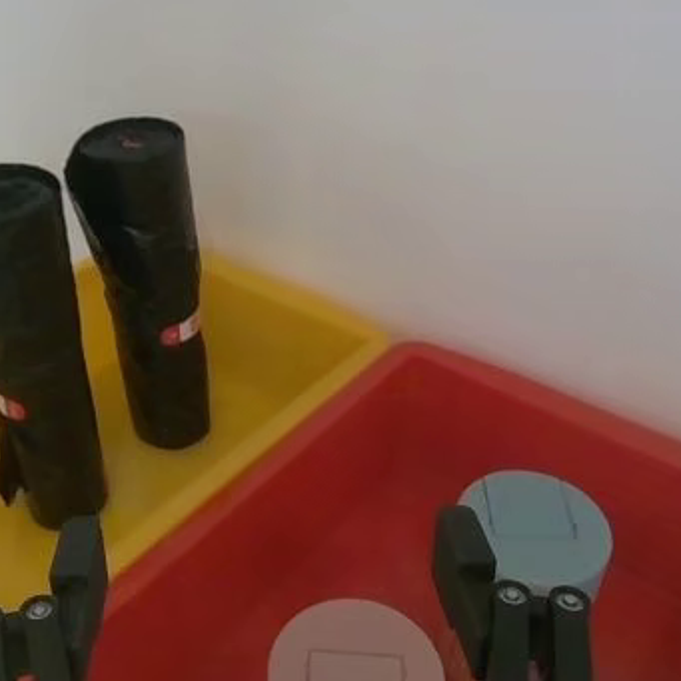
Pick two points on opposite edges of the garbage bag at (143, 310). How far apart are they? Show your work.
Real size ≈ 16.1 cm
Edges: (120, 121), (161, 446)
Apparent size = sqrt((161 - 120)^2 + (446 - 121)^2) = 328 px
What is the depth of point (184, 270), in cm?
34.9
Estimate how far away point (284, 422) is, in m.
0.323
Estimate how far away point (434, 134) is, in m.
0.336
